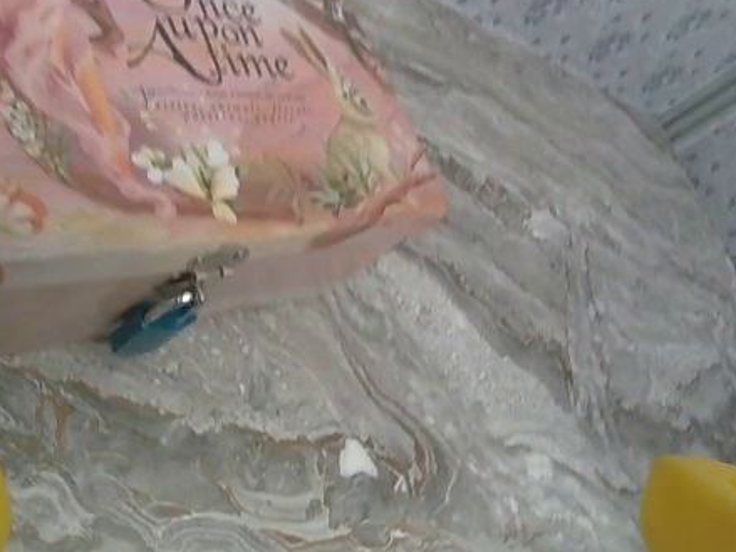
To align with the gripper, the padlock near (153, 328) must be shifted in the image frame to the right.
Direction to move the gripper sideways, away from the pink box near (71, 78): right.
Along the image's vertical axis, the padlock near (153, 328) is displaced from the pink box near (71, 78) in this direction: down.
